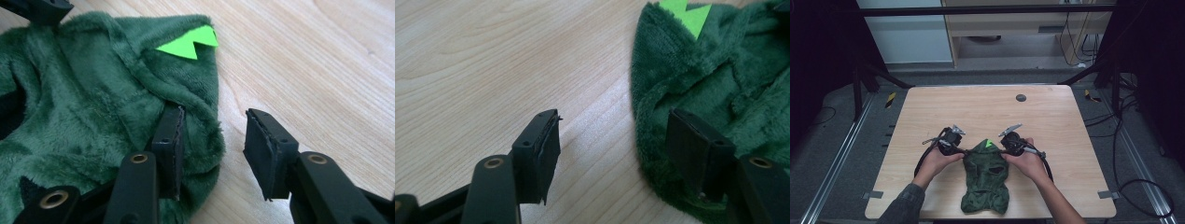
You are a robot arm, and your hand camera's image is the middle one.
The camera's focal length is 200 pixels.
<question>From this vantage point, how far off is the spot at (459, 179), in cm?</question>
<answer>12.1 centimetres</answer>
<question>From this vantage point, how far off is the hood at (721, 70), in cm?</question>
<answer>11.6 centimetres</answer>
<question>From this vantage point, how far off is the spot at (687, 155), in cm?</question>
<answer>7.8 centimetres</answer>
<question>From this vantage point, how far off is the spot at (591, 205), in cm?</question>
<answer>11.8 centimetres</answer>
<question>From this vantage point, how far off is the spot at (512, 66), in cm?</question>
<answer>14.2 centimetres</answer>
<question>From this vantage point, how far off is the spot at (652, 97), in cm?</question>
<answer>10.7 centimetres</answer>
